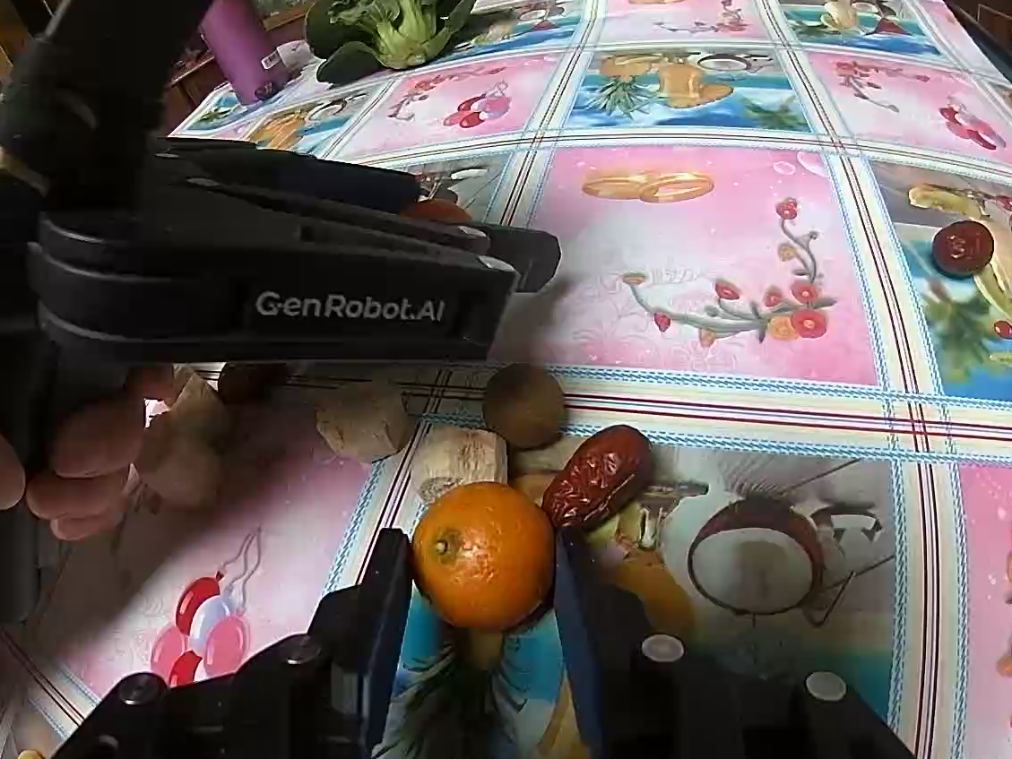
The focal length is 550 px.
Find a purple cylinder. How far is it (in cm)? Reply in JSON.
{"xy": [241, 41], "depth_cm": 42.4}
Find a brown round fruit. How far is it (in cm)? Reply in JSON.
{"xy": [523, 408], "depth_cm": 13.4}
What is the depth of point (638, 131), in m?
0.226
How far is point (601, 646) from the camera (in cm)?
8.0
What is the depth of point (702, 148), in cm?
20.6
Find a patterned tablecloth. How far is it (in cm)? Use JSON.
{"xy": [712, 243], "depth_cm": 17.3}
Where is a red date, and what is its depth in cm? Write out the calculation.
Pixel: (598, 476)
Edges: (575, 449), (621, 510)
Apparent size = sqrt((621 - 575)^2 + (510 - 449)^2) = 76 px
Physical size: about 1.8 cm
Depth = focal length * physical size / apparent size = 550 * 1.8 / 76 = 13.0 cm
